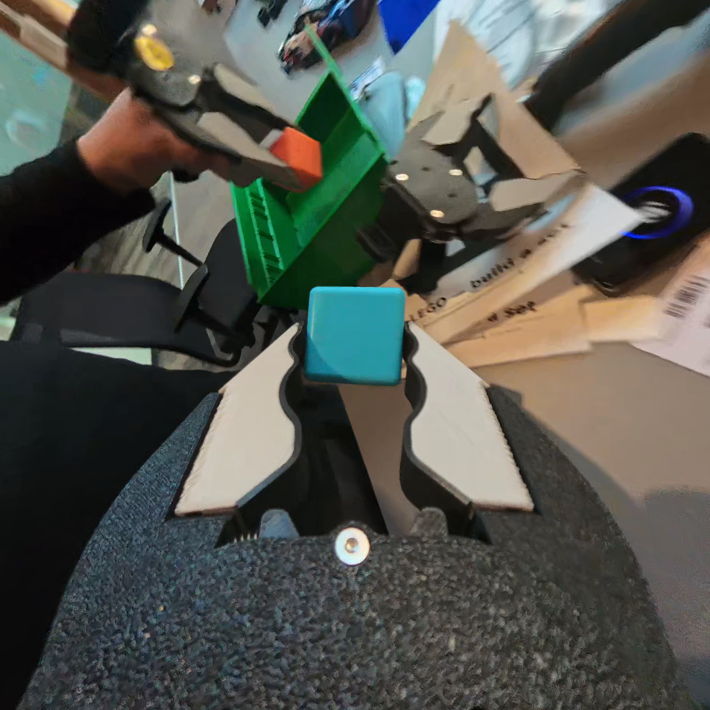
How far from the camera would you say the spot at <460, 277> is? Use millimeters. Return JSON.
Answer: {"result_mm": 303}
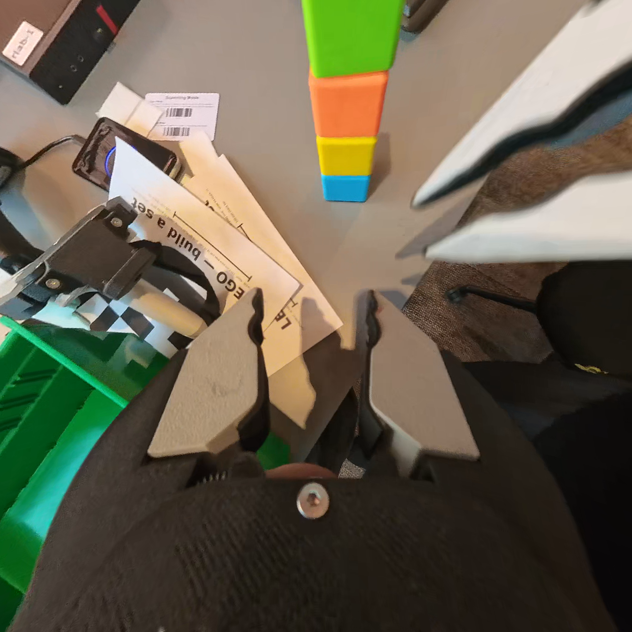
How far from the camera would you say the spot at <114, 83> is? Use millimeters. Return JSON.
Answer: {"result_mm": 299}
